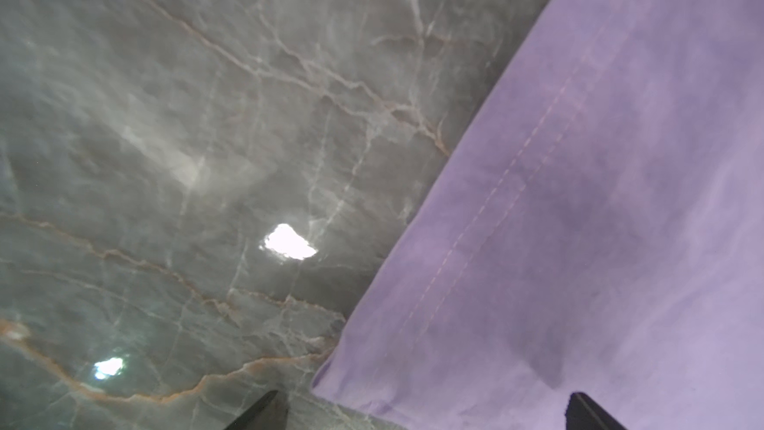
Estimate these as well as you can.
Could you tell me how far to the left or right the cloth at 628,211 is from the fingers, in cm? Answer: 6.4 cm to the right.
If the gripper moves 3.4 cm in the direction it points, is it still short of the cloth at 628,211, or not? Reply YES or NO. Answer: NO
Looking at this wrist-camera photo, should the end effector go up or down to be pointed right at the cloth at 628,211? Answer: Shift up, then it points at the cloth at 628,211.
